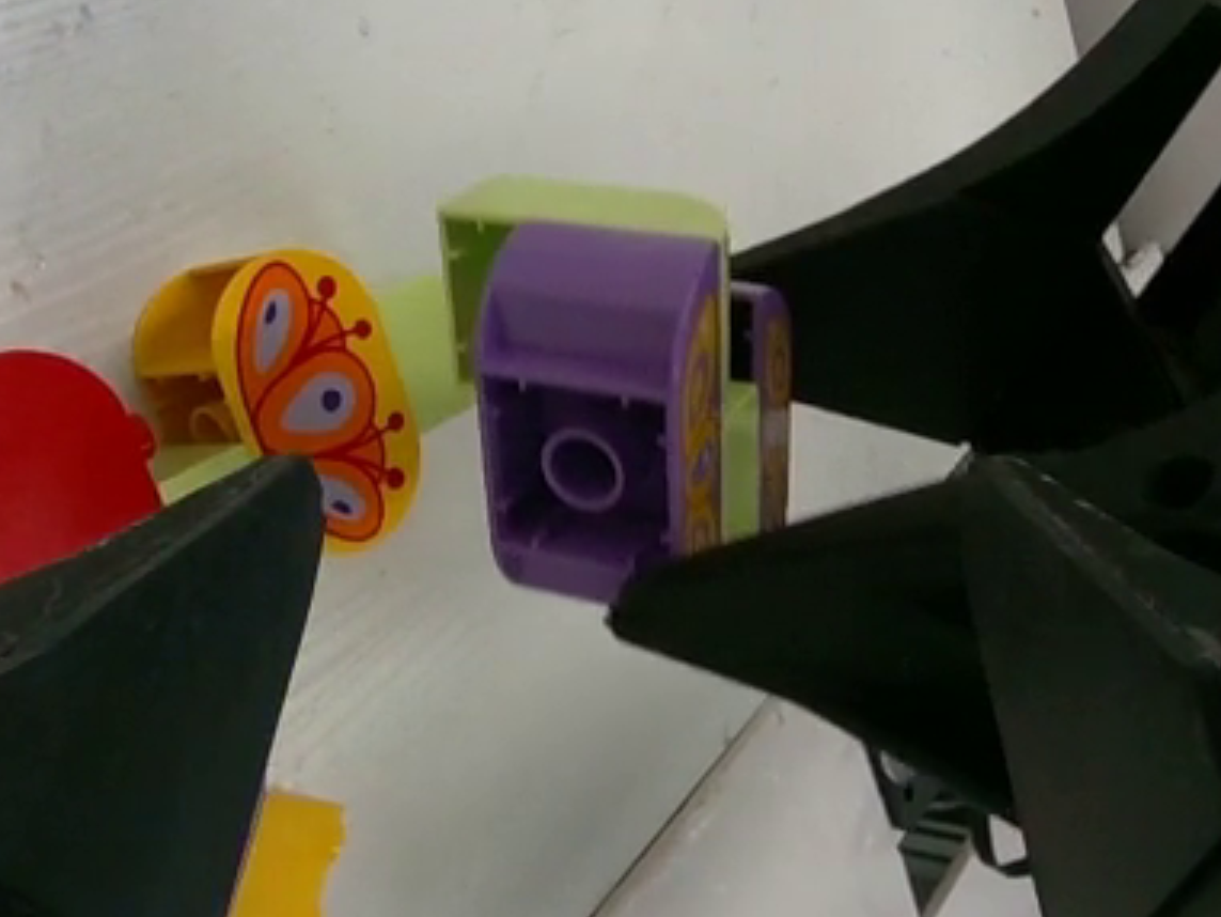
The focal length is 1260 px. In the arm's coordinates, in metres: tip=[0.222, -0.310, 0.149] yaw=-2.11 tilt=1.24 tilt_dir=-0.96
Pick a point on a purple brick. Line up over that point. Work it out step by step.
Purple brick: pixel (594, 357)
Going straight down, the gripper lands at: (100, 505)
Offset right in the image ≈ 0.011 m
Offset up in the image ≈ 0.018 m
Image right, in the arm's axes = (cos(yaw), sin(yaw)) = (cos(-2.11), sin(-2.11)) = (-0.513, -0.858)
Image up, in the arm's axes = (-sin(yaw), cos(yaw)) = (0.858, -0.513)
Move = offset right · image right + offset up · image up = 0.011 · (-0.513, -0.858) + 0.018 · (0.858, -0.513) = (0.010, -0.019) m
Goal = tip + move = (0.222, -0.310) + (0.010, -0.019) = (0.232, -0.329) m
Length of the move = √(0.010² + (-0.019)²) = 0.021 m
Lined up to begin with (within 0.02 m)? 0.021 ≥ 0.02, so no
